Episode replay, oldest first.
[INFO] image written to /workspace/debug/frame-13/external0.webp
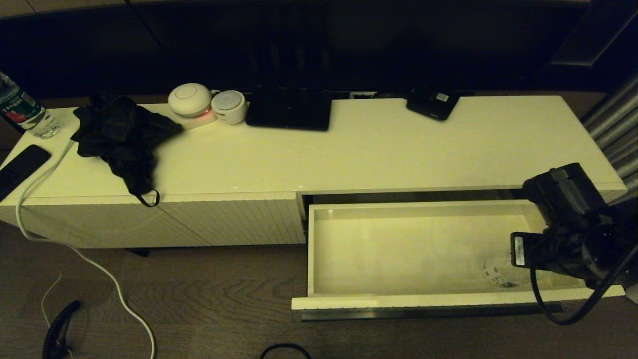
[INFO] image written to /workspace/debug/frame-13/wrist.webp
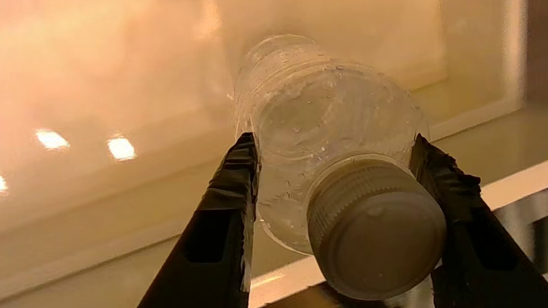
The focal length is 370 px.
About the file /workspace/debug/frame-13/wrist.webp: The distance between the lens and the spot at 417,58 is 277 mm.
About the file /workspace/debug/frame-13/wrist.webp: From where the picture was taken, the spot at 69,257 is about 217 mm away.
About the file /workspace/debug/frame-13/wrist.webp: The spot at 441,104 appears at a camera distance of 256 mm.
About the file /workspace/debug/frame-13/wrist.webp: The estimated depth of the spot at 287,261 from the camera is 170 mm.
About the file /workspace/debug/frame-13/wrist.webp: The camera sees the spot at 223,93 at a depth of 260 mm.
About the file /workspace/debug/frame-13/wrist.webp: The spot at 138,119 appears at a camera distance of 254 mm.
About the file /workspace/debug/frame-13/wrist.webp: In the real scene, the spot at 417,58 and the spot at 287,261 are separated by 193 mm, point to point.
